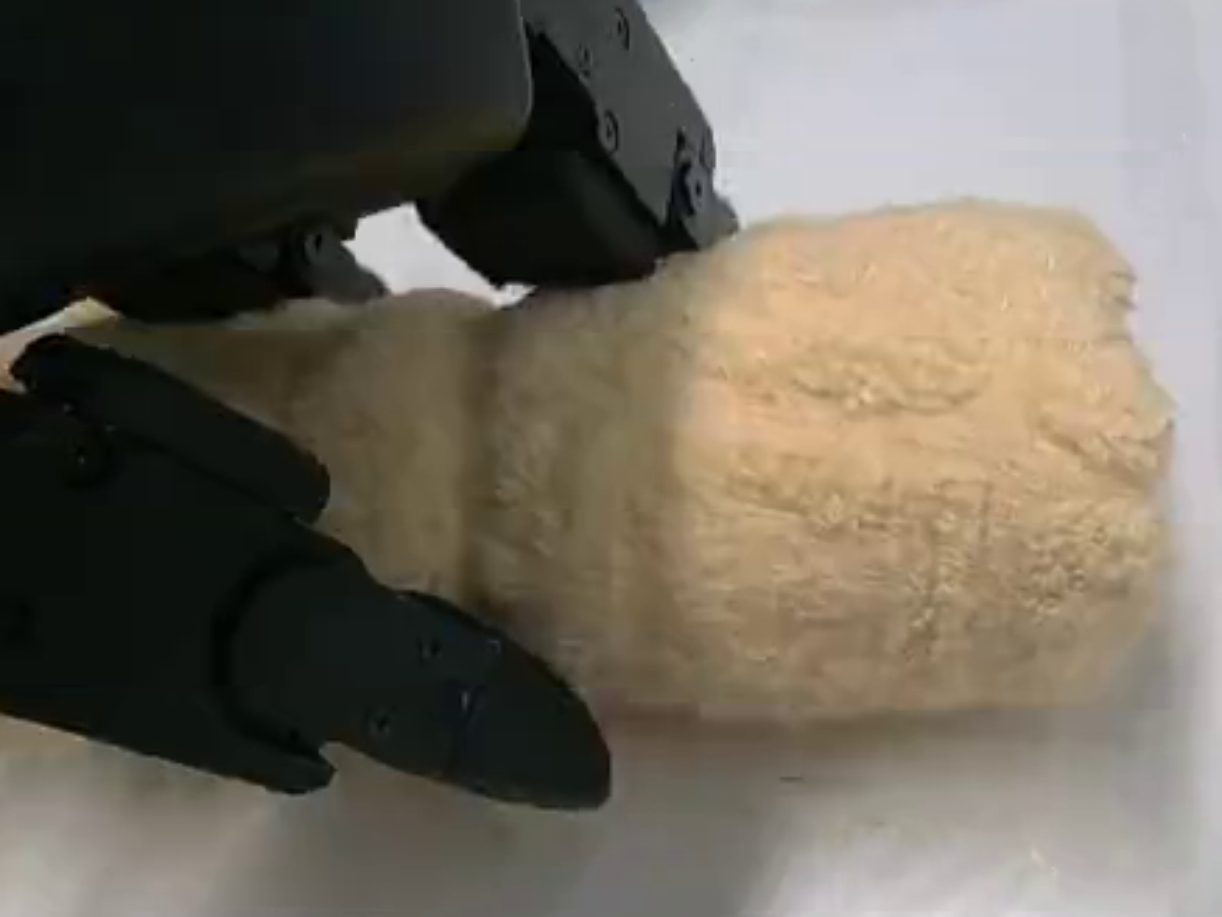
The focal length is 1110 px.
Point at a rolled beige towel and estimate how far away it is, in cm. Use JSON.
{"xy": [817, 465], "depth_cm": 11.9}
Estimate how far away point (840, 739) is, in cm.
14.4
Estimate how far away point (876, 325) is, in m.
0.122
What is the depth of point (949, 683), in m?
0.126
